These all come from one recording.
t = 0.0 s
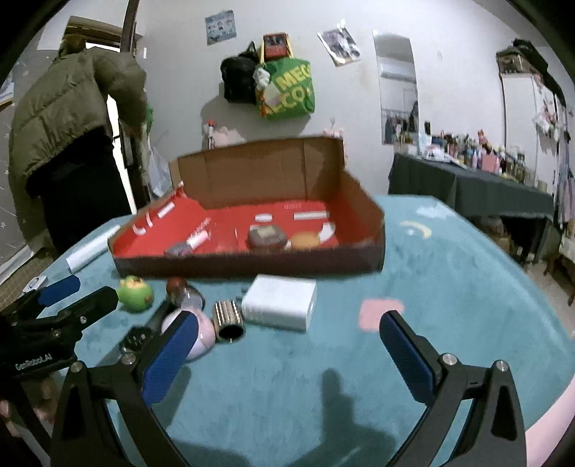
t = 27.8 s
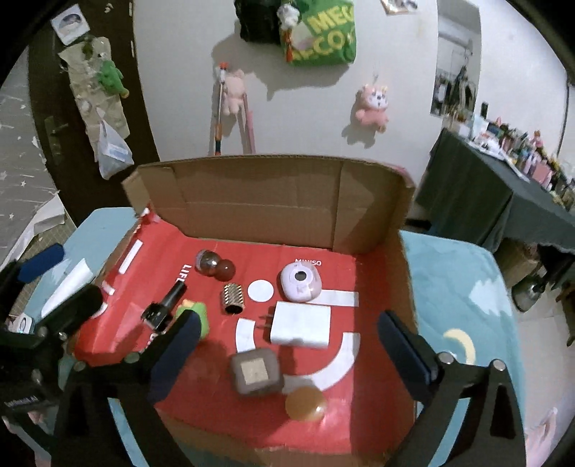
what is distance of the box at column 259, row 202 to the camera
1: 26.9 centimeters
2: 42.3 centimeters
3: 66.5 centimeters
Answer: 1
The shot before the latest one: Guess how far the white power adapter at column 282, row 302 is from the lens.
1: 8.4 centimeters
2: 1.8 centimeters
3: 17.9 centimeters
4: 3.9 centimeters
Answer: 3
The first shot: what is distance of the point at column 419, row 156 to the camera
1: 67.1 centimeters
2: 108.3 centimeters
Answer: 2
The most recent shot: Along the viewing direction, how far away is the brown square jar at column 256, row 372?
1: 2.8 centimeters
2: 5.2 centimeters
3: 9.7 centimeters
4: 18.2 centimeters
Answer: 4
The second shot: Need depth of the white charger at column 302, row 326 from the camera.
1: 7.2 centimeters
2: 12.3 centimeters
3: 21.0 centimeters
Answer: 3
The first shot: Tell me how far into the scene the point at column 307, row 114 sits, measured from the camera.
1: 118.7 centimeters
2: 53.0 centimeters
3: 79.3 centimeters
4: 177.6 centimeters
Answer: 1
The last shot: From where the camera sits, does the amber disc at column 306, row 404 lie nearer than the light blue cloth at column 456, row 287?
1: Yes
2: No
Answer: 1
